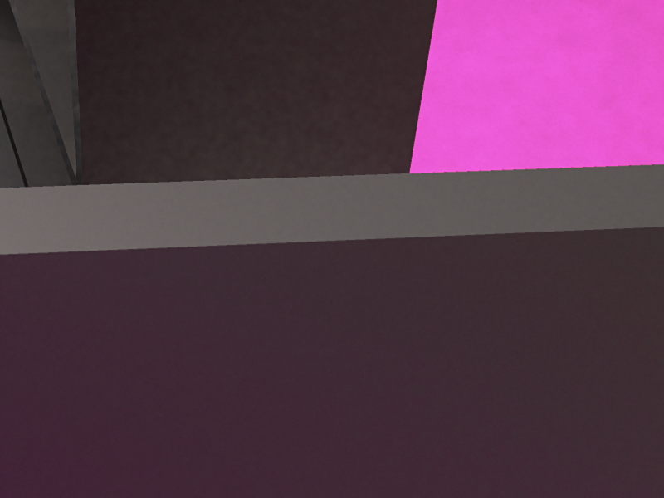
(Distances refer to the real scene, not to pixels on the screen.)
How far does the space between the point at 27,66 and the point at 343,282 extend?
27.76 inches

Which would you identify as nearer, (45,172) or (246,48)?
(246,48)

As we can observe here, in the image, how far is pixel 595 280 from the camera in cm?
38.1

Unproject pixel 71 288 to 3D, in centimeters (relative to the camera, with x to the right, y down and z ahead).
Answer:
(-5.8, 0.9, 35.9)

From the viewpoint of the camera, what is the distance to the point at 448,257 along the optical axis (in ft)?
1.208

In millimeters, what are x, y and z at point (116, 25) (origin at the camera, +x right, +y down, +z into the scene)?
(-92, -95, 690)

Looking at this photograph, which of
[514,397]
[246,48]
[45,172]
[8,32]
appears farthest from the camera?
[8,32]

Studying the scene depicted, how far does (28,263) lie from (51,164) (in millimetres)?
638

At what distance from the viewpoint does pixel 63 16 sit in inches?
33.54

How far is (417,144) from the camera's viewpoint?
229.9cm

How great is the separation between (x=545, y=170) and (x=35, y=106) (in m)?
0.678

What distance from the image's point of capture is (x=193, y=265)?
359 millimetres

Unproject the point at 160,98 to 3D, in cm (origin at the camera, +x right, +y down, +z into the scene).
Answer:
(-7.7, -6.8, 72.9)

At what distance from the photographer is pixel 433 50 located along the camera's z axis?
2439 mm

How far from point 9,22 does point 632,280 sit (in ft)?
2.469

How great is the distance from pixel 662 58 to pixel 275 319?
2.176 metres

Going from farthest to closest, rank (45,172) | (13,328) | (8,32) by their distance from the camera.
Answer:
(8,32) → (45,172) → (13,328)

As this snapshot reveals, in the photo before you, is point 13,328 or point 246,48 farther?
point 246,48

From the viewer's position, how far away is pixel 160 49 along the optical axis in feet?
2.323

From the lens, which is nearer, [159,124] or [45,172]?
[159,124]

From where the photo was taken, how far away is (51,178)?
38.22 inches

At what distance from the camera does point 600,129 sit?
2351 mm

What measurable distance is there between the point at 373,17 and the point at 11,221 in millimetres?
405
